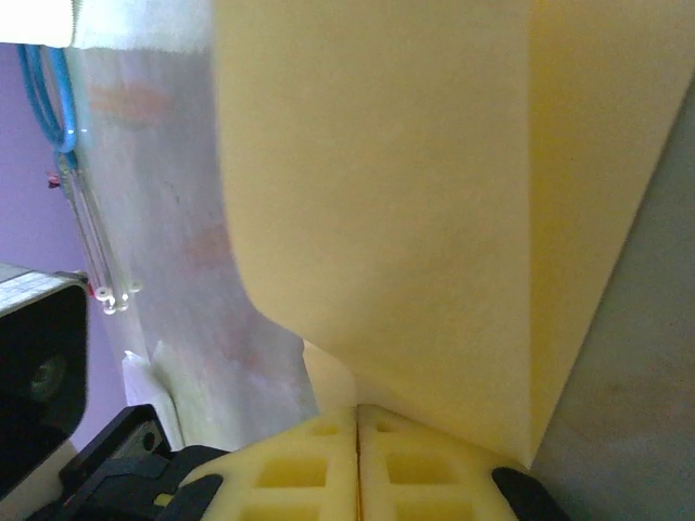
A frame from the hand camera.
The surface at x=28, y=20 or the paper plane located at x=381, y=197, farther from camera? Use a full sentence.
Of the two, the surface at x=28, y=20 and the paper plane located at x=381, y=197, the farther is the surface at x=28, y=20.
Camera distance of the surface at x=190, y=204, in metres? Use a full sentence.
The z-distance from the camera to the surface at x=190, y=204 is 0.163 metres.
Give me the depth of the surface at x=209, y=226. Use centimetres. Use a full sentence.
The range from the camera to the surface at x=209, y=226 is 15.4 centimetres.
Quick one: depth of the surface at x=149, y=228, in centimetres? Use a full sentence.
In this image, the depth of the surface at x=149, y=228 is roughly 22.6 centimetres.
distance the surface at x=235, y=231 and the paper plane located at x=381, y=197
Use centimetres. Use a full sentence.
The straight-line distance between the surface at x=235, y=231 and the paper plane located at x=381, y=197 is 5.9 centimetres.
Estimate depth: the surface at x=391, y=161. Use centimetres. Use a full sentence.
From the lens, the surface at x=391, y=161 is about 6.7 centimetres away.
